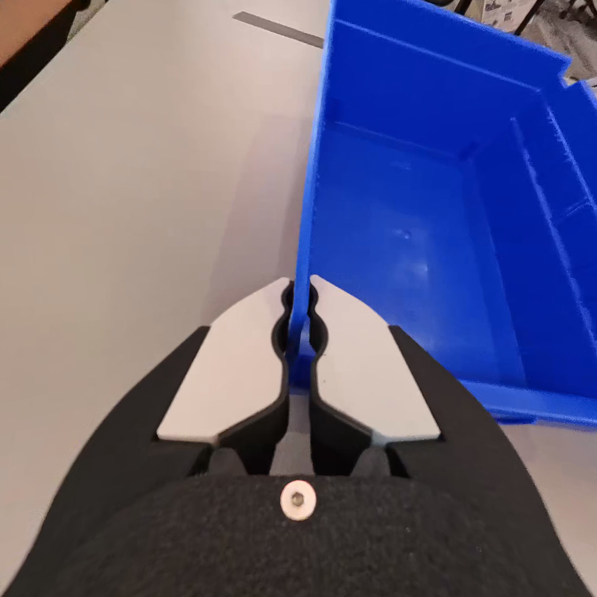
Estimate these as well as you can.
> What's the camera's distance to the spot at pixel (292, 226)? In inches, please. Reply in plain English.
The spot at pixel (292, 226) appears at a camera distance of 9.2 inches.
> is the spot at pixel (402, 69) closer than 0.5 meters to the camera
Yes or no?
yes
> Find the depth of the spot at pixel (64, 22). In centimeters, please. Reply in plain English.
From the viewpoint of this photo, the spot at pixel (64, 22) is 31.2 centimeters away.
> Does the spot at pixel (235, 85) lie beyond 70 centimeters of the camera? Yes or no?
no
